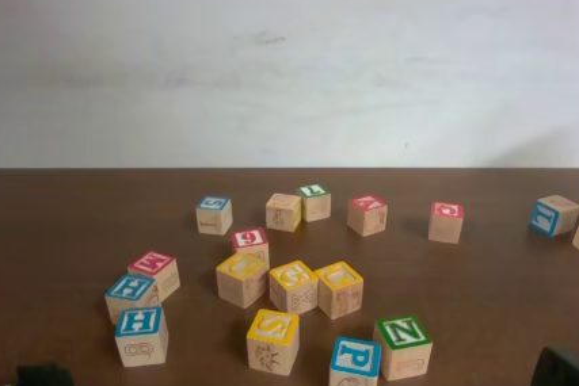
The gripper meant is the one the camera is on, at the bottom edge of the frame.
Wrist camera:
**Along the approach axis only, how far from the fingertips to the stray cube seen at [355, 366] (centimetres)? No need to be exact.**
Around 14 centimetres.

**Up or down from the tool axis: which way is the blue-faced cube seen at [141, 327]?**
Down.

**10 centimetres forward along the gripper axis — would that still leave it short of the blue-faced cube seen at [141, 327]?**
Yes.

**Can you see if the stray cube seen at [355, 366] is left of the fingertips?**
No.

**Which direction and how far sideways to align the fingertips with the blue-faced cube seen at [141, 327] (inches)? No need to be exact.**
Left 4 inches.

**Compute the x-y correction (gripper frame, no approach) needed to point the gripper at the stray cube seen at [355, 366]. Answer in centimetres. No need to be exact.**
Right 4 centimetres, down 13 centimetres.

